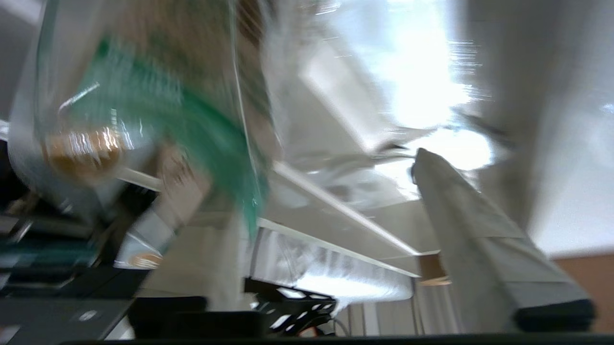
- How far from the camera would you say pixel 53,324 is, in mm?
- 316 mm
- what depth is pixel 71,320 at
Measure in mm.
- 325 mm
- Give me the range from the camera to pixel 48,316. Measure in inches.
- 12.1 in
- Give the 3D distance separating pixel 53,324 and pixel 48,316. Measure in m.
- 0.014 m
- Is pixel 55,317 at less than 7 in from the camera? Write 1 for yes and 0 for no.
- 0
